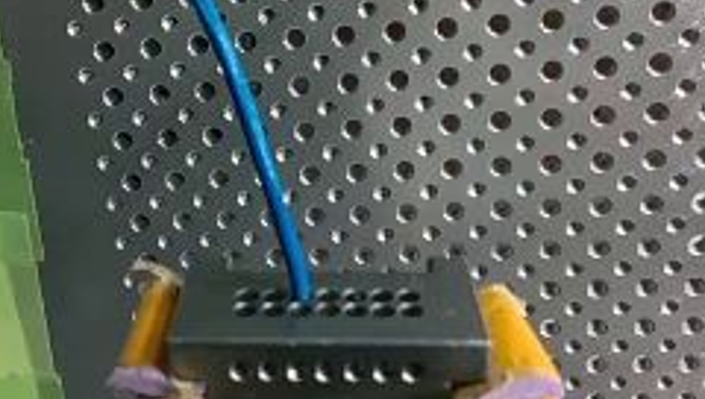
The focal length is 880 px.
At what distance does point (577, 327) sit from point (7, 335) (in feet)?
0.889

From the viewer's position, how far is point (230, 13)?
1.147 feet

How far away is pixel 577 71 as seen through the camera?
0.349 meters

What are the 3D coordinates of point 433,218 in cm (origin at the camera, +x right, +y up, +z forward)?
(3.5, -0.8, 38.3)

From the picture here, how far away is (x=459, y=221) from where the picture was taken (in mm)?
382

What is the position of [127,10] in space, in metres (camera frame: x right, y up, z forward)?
(-0.091, 0.076, 0.352)

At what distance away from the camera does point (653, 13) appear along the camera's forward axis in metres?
0.342

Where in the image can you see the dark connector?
[330,350]

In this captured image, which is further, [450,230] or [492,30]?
[450,230]

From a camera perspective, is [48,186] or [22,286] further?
[22,286]

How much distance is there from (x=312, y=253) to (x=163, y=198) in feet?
0.236

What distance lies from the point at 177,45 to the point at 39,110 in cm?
7.0

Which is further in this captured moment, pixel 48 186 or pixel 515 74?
pixel 48 186

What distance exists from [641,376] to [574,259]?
0.069 meters

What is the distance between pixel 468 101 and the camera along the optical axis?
36.1 centimetres

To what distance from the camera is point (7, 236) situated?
405 mm

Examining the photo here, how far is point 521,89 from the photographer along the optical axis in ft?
1.164

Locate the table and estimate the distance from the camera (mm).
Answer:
[647,171], 365 mm

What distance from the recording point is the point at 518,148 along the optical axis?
1.203ft
